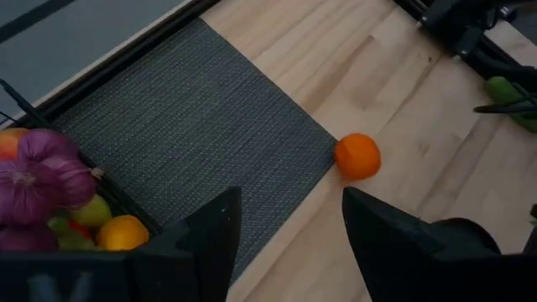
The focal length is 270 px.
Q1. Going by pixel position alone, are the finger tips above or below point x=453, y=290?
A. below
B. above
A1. B

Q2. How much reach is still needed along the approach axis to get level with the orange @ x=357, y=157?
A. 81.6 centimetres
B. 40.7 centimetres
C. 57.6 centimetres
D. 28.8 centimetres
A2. D

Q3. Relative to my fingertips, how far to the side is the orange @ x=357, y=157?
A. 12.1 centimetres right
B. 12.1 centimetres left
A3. A

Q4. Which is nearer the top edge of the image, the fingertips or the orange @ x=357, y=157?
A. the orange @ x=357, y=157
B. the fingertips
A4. A

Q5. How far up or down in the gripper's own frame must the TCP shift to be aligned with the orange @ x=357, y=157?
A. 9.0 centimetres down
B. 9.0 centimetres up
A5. A

